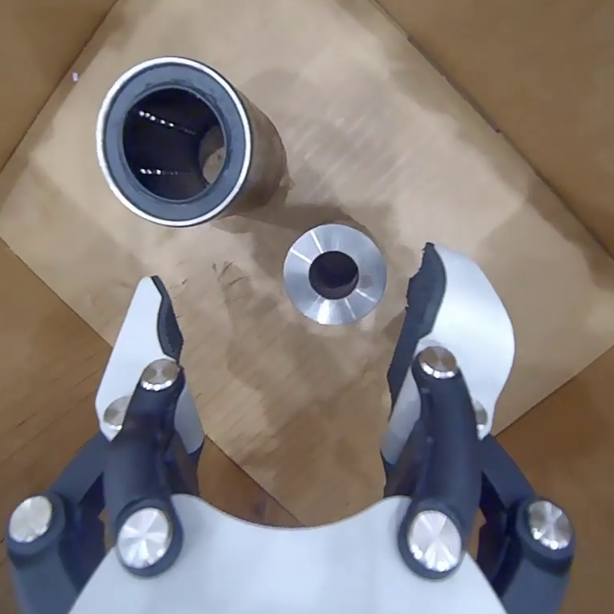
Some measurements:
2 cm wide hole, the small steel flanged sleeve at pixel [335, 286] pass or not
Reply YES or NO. NO
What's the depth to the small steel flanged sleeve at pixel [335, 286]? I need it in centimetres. 15.0 cm
